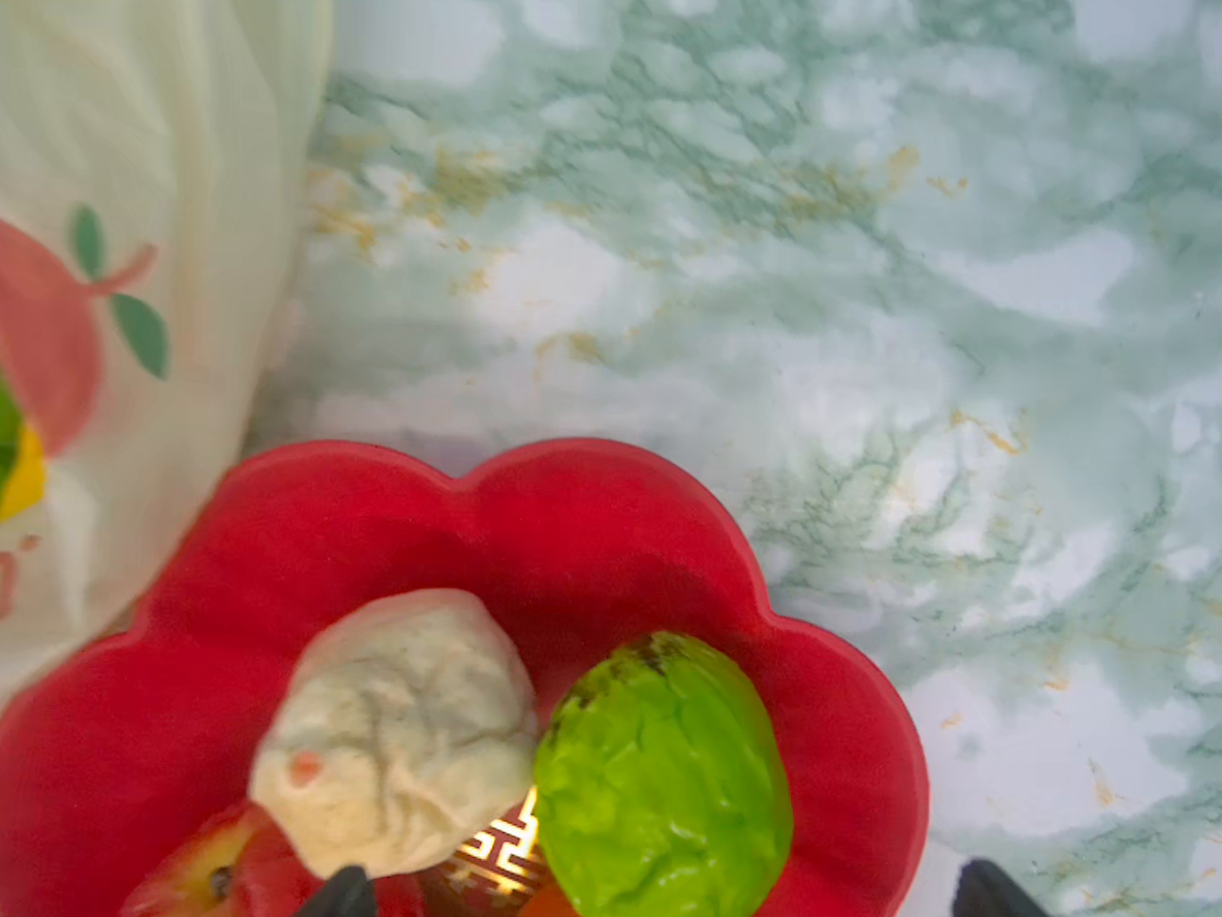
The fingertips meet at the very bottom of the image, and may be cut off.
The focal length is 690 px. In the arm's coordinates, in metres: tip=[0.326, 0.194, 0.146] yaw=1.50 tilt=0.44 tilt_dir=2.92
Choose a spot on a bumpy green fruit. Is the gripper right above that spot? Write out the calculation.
Bumpy green fruit: at (664, 796)
Spot straight below the gripper: (628, 737)
Error right in the image ≈ 0.008 m
Error up in the image ≈ -0.010 m
Image right, in the arm's axes = (cos(yaw), sin(yaw)) = (cos(1.50), sin(1.50)) = (0.071, 0.997)
Image up, in the arm's axes = (-sin(yaw), cos(yaw)) = (-0.997, 0.071)
Move = error right · image right + error up · image up = 0.008 · (0.071, 0.997) + (-0.010) · (-0.997, 0.071) = (0.011, 0.007) m
Goal = tip + move = (0.326, 0.194) + (0.011, 0.007) = (0.337, 0.201) m
Distance to move = √(0.011² + 0.007²) = 0.013 m
Lined up (within 0.02 m)? 0.013 < 0.02, so yes
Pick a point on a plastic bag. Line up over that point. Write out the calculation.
Plastic bag: at (99, 232)
Spot straight below the gripper: (628, 737)
Error right in the image ≈ -0.104 m
Error up in the image ≈ 0.099 m
Image right, in the arm's axes = (cos(yaw), sin(yaw)) = (cos(1.50), sin(1.50)) = (0.071, 0.997)
Image up, in the arm's axes = (-sin(yaw), cos(yaw)) = (-0.997, 0.071)
Move = error right · image right + error up · image up = -0.104 · (0.071, 0.997) + 0.099 · (-0.997, 0.071) = (-0.106, -0.097) m
Goal = tip + move = (0.326, 0.194) + (-0.106, -0.097) = (0.220, 0.097) m
Distance to move = √((-0.106)² + (-0.097)²) = 0.144 m
Lined up before the move (within 0.02 m)? 0.144 ≥ 0.02, so no
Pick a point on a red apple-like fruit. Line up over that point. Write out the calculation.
Red apple-like fruit: at (230, 887)
Spot straight below the gripper: (628, 737)
Error right in the image ≈ -0.097 m
Error up in the image ≈ -0.038 m
Image right, in the arm's axes = (cos(yaw), sin(yaw)) = (cos(1.50), sin(1.50)) = (0.071, 0.997)
Image up, in the arm's axes = (-sin(yaw), cos(yaw)) = (-0.997, 0.071)
Move = error right · image right + error up · image up = -0.097 · (0.071, 0.997) + (-0.038) · (-0.997, 0.071) = (0.031, -0.099) m
Goal = tip + move = (0.326, 0.194) + (0.031, -0.099) = (0.357, 0.095) m
Distance to move = √(0.031² + (-0.099)²) = 0.104 m
Lined up before the move (within 0.02 m)? 0.104 ≥ 0.02, so no
